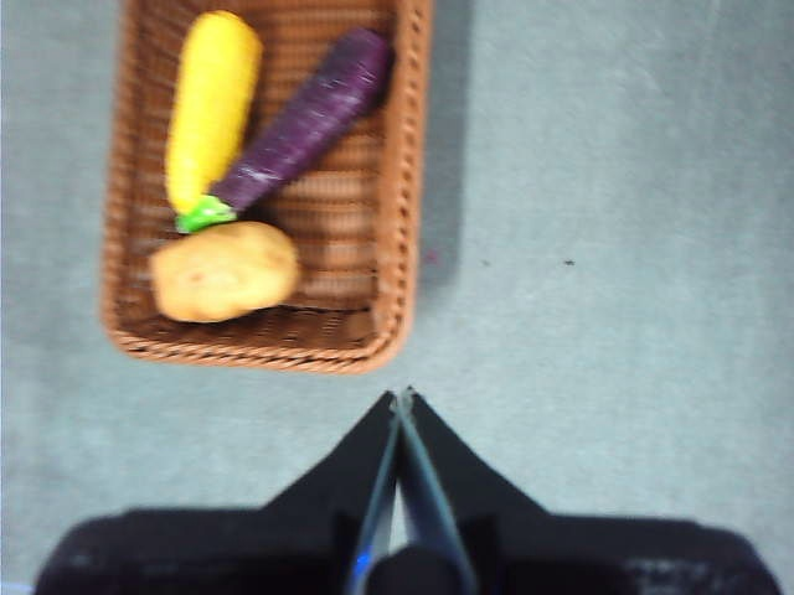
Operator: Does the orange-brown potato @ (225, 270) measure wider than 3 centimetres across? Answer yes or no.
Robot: yes
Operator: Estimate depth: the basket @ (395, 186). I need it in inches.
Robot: approximately 12.7 inches
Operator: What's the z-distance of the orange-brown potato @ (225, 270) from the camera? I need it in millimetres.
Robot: approximately 323 millimetres
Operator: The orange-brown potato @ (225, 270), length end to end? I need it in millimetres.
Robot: approximately 91 millimetres
